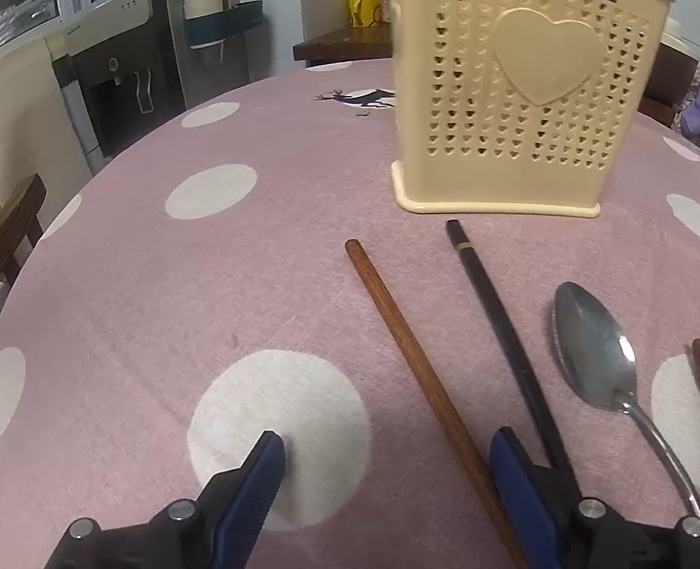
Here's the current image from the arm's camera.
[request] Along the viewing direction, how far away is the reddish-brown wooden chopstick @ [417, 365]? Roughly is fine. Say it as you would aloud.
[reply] one hundred thirty-nine millimetres
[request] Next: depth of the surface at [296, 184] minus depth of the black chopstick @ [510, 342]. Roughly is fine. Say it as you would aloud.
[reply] one hundred three millimetres
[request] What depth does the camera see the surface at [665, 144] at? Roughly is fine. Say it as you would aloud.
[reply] three hundred twelve millimetres
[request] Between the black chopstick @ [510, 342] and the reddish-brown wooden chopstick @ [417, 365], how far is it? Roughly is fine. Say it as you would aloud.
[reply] forty millimetres
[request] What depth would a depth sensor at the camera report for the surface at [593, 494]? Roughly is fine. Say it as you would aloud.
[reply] ninety-six millimetres
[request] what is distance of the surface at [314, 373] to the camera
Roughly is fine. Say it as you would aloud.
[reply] one hundred forty-three millimetres
